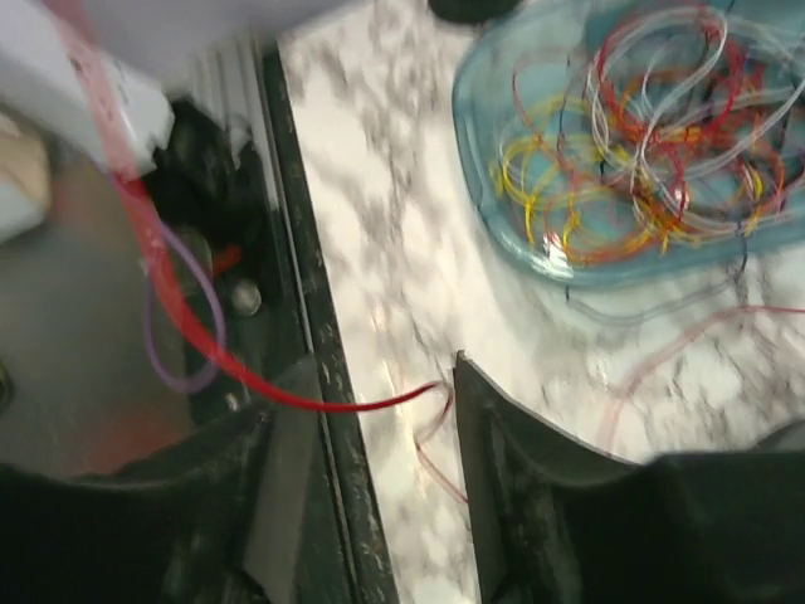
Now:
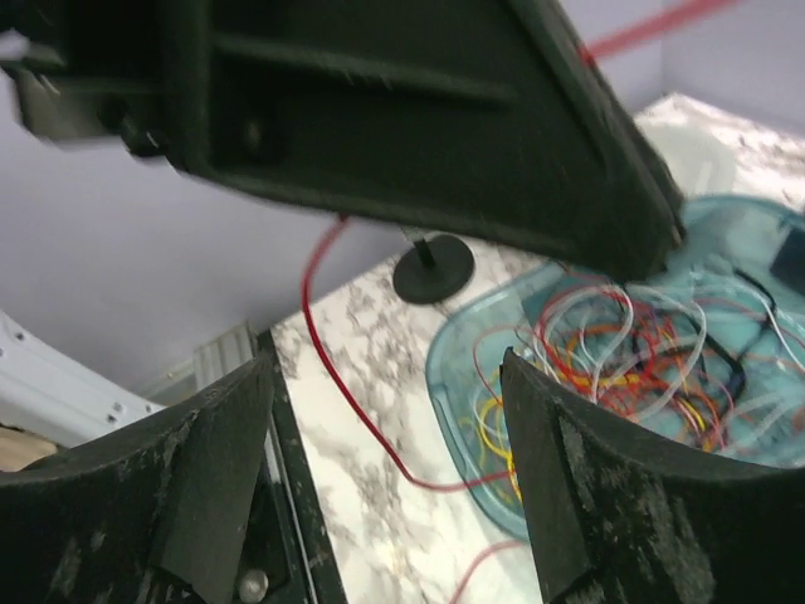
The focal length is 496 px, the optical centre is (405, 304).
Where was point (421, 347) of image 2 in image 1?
[450, 74]
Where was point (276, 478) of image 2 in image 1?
[274, 206]
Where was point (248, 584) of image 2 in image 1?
[242, 295]
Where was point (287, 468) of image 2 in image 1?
[287, 196]
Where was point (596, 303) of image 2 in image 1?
[674, 39]
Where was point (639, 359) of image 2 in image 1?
[710, 111]
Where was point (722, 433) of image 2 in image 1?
[782, 201]
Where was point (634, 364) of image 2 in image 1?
[702, 117]
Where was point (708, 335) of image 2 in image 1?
[803, 92]
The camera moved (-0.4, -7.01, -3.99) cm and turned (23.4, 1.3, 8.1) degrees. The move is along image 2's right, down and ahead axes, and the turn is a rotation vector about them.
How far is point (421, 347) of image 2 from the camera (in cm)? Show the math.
Same point in image 1: (450, 74)
Lens distortion: small
Corrected for the turn = (450, 74) rotated by (-23.4, -1.3, -8.1) degrees = (419, 288)
Shift in y = 288 - 347 = -59 px
Pixels from centre = 288 - 304 = -16 px
Depth = (focal length × move down - pixels from centre × move ahead) / shift = (496 × (-7.01) - (-16) × (-3.99)) / (-59) = (-3476.96 - 63.84) / (-59) = -3540.8 / (-59) = 60.0 cm
